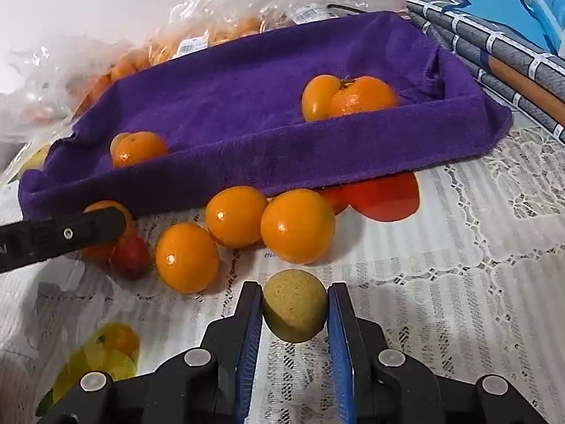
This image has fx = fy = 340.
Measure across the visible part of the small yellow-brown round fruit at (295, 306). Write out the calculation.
Real span ≈ 2.6 cm
Edges: (295, 269), (295, 343)
Apparent span = 343 − 269 = 74 px
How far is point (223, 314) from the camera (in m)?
0.151
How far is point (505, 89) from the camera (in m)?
0.210
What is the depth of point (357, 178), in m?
0.188
